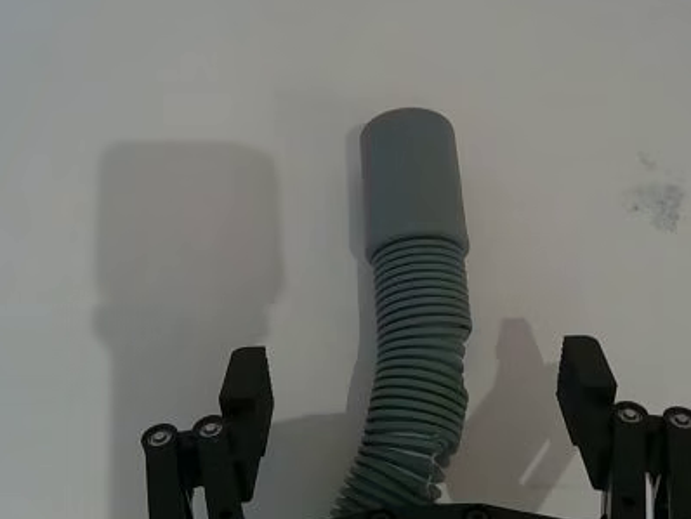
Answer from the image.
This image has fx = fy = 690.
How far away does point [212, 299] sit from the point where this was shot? Looks like 193 mm.
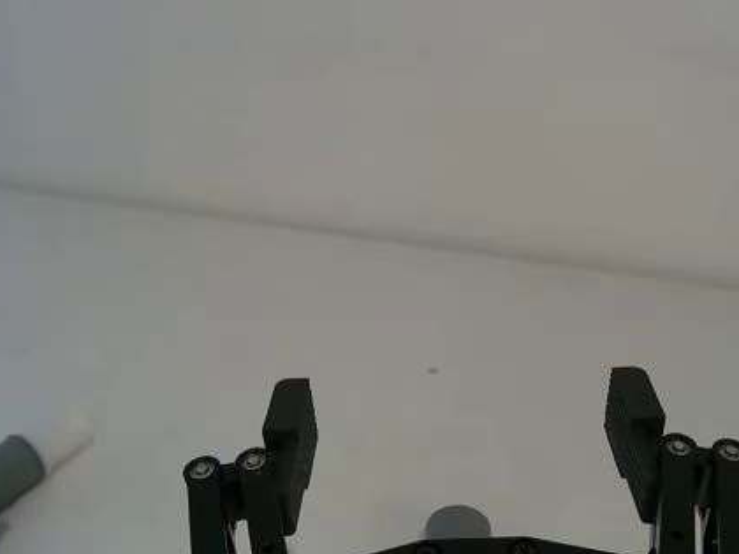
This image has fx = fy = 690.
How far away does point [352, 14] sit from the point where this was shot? Looks like 476 mm.
